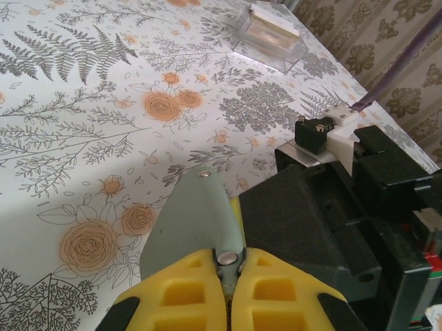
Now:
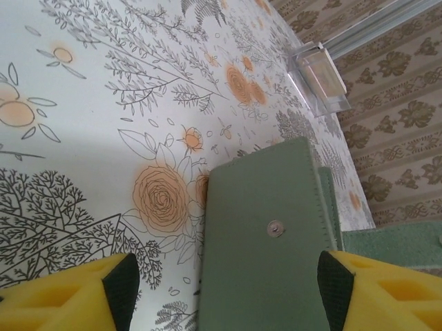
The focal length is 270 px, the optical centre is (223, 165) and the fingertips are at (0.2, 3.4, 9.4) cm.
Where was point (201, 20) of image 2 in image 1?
[105, 74]
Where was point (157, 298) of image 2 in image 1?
[95, 319]
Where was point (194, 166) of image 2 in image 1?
[117, 206]
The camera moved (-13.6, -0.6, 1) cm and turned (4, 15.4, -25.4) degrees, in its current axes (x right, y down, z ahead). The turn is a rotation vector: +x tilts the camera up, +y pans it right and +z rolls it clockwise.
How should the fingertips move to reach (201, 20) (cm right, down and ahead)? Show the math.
Match in image 1: (105, 74)
Lens distortion: small
Without the rotation = (105, 74) rotated by (-4, -15.4, 25.4) degrees = (69, 19)
Parallax in x = 69 - 201 = -132 px
Pixels from centre = 69 - 223 = -154 px
Depth = (focal length · move right - pixels from centre · move ahead) / parallax = (270 · (-13.6) - (-154) · 1) / (-132) = (-3672 - (-154)) / (-132) = -3518 / (-132) = 26.7 cm
Right of the camera ≈ -2.2 cm
Down from the camera ≈ -14.6 cm
From the fingertips = (right, down, depth) - fingertips = (-2.2, -14.6, 26.7) - (0.2, 3.4, 9.4) = (-2.4, -18.0, 17.3) cm
Would closing now pinch that exact spot? no
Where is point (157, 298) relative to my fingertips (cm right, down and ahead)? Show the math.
Match in image 1: (95, 319)
Lens distortion: small
Without the rotation = (95, 319) rotated by (-4, -15.4, 25.4) degrees = (-97, 275)
Parallax in x = -97 - 157 = -254 px
Pixels from centre = -97 - 223 = -320 px
Depth = (focal length · move right - pixels from centre · move ahead) / parallax = (270 · (-13.6) - (-320) · 1) / (-254) = (-3672 - (-320)) / (-254) = -3352 / (-254) = 13.2 cm
Right of the camera = (x - centre x) · depth / focal length = (157 - 223) · 13.2 / 270 = -3.2 cm
Down from the camera = (y - centre y) · depth / focal length = (298 - 165) · 13.2 / 270 = 6.5 cm
From the fingertips = (right, down, depth) - fingertips = (-3.2, 6.5, 13.2) - (0.2, 3.4, 9.4) = (-3.4, 3.1, 3.8) cm
Would closing now pinch that exact spot? no
